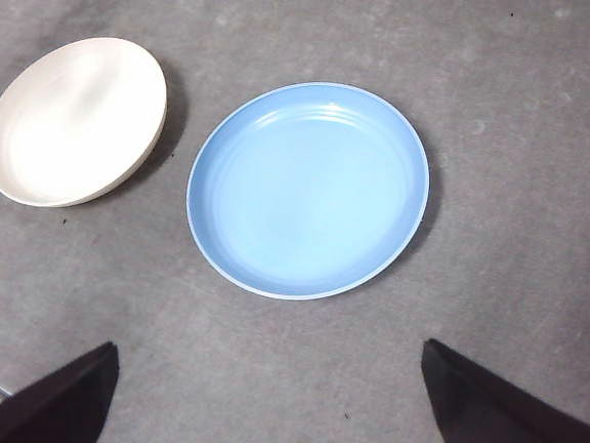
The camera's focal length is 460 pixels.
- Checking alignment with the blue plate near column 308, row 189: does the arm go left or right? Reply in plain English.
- Right, no doubt.
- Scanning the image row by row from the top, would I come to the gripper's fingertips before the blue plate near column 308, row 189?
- No.
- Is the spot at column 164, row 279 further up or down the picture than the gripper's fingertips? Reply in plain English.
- The spot at column 164, row 279 is further up in the picture.
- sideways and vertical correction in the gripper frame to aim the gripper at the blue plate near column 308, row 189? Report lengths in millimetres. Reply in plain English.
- Go 33 millimetres right and 28 millimetres down.
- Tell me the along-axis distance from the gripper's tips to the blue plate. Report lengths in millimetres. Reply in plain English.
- 286 millimetres in the pointing direction.
